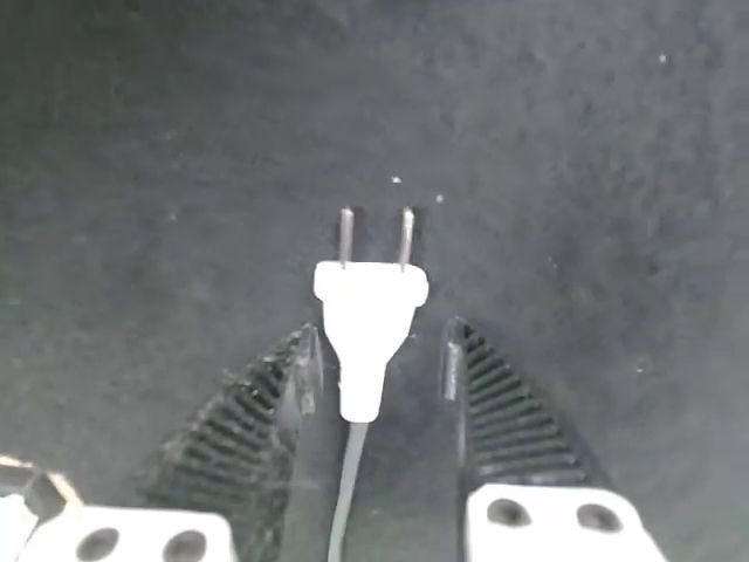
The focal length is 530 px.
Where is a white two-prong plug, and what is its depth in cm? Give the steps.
Position in the image: (370, 299)
Edge pixels: (324, 322), (424, 301)
Span in pixels = sqrt((424 - 324)^2 + (322 - 301)^2) = 102 px
Physical span: about 2.3 cm
Depth = focal length * physical span / span in pixels = 530 * 2.3 / 102 = 12.0 cm
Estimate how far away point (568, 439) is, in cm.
9.1
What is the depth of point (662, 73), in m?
0.106
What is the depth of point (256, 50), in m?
0.099
